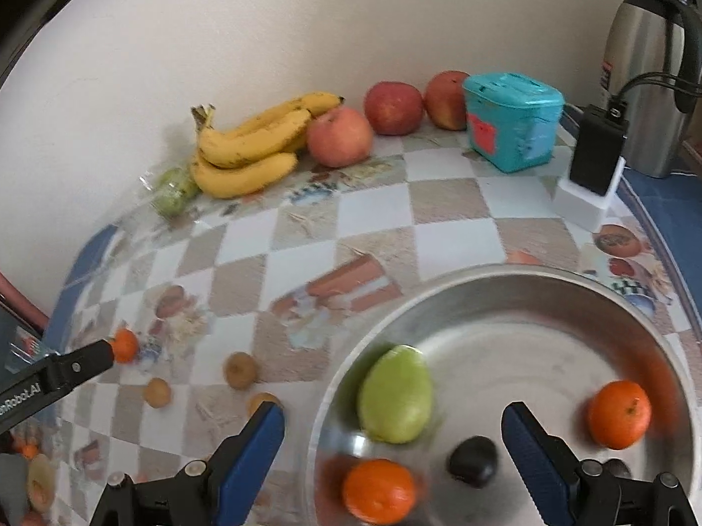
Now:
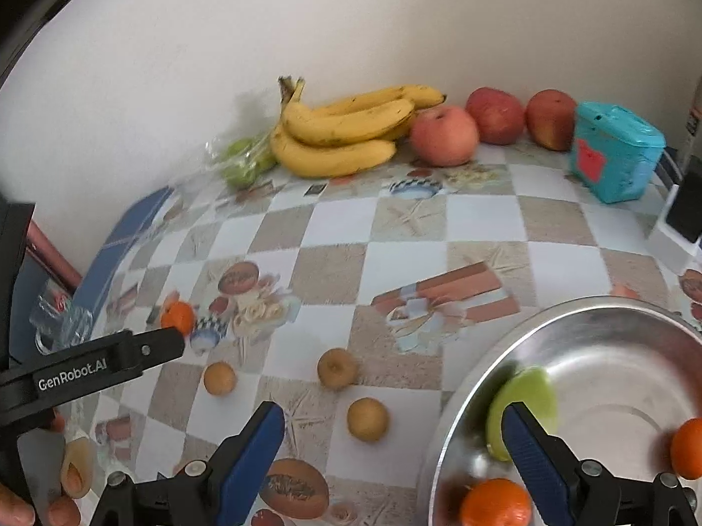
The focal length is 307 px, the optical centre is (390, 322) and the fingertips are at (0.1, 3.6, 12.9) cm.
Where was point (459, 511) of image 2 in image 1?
[341, 492]
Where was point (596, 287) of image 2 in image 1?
[488, 258]
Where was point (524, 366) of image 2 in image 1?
[395, 347]
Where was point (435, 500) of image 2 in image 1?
[315, 482]
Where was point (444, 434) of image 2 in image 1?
[314, 419]
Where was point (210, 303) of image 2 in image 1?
[149, 328]
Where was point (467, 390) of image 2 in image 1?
[332, 375]
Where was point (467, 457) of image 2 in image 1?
[347, 439]
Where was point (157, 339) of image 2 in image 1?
[85, 356]
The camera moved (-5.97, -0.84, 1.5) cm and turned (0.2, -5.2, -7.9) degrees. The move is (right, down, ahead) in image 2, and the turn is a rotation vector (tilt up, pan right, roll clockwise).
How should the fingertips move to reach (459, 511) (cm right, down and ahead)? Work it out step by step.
In image 1: (341, 492)
Lens distortion: too large to triangulate
Estimated depth ≈ 13.9 cm
Right of the camera ≈ 3.7 cm
Down from the camera ≈ 10.2 cm
Offset = (right, down, depth) - fingertips = (3.7, 10.2, 13.9) - (0.1, 3.6, 12.9) = (3.6, 6.6, 1.0) cm
Between the fingers? no
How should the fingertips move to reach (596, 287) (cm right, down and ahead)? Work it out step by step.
In image 1: (488, 258)
Lens distortion: too large to triangulate
Estimated depth ≈ 19.6 cm
Right of the camera ≈ 15.9 cm
Down from the camera ≈ -2.7 cm
Offset = (right, down, depth) - fingertips = (15.9, -2.7, 19.6) - (0.1, 3.6, 12.9) = (15.8, -6.3, 6.7) cm
Between the fingers? no
